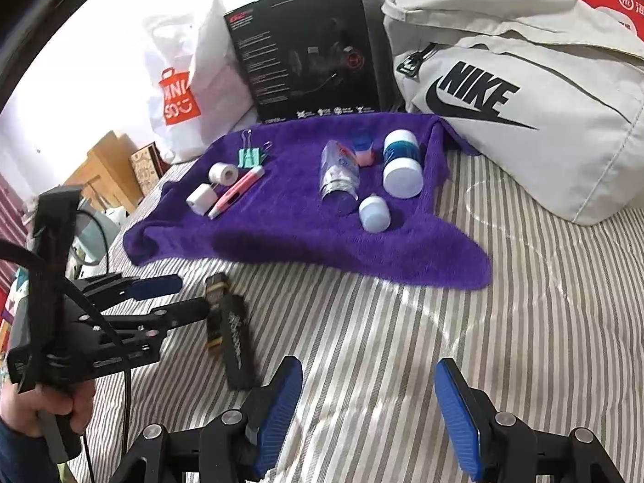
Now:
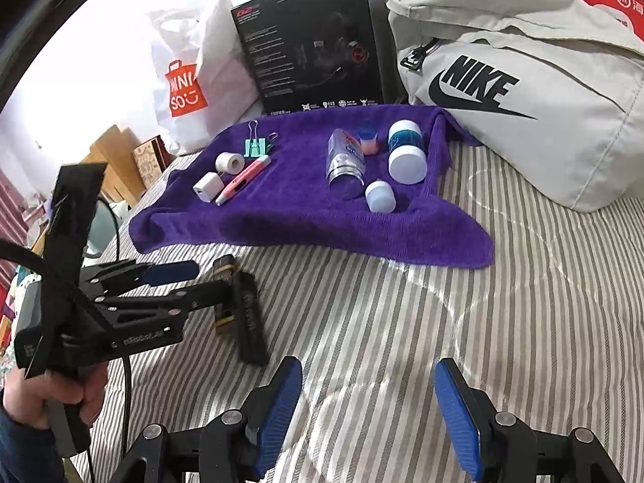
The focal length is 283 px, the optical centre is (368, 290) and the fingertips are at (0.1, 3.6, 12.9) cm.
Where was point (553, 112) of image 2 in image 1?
[555, 122]
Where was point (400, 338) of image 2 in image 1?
[394, 361]
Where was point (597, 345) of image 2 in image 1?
[595, 367]
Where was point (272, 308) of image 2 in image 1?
[265, 327]
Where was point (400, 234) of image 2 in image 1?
[394, 255]
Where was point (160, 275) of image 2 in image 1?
[144, 290]
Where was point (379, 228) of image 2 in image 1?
[372, 249]
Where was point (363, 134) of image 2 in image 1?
[358, 145]
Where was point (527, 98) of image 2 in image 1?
[527, 106]
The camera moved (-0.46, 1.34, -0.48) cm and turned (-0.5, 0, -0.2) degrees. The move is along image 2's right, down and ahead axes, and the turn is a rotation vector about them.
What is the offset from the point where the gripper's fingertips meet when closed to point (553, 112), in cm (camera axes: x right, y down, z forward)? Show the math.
In image 1: (555, 122)
Lens distortion: too large to triangulate
Depth: about 15.7 cm
Right of the camera: about 14.8 cm
Down from the camera: about -14.4 cm
Offset = (right, down, depth) - fingertips = (14.8, -14.4, 15.7) - (0.1, 3.6, 12.9) = (14.7, -18.0, 2.8) cm
Between the fingers? no
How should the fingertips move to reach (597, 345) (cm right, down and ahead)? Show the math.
In image 1: (595, 367)
Lens distortion: too large to triangulate
Depth: about 14.7 cm
Right of the camera: about 16.0 cm
Down from the camera: about 3.8 cm
Offset = (right, down, depth) - fingertips = (16.0, 3.8, 14.7) - (0.1, 3.6, 12.9) = (15.9, 0.2, 1.8) cm
Between the fingers? no
